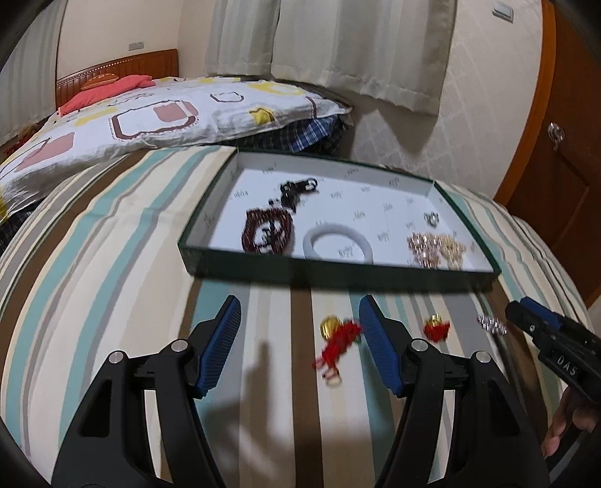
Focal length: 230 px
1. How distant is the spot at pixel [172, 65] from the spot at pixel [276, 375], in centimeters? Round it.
approximately 284 centimeters
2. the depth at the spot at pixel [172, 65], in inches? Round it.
approximately 65 inches
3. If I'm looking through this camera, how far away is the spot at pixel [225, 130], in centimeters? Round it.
approximately 58 centimeters
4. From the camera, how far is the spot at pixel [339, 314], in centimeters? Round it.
approximately 17 centimeters
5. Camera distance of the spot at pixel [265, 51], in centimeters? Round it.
approximately 94 centimeters
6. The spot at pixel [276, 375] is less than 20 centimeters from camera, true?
yes
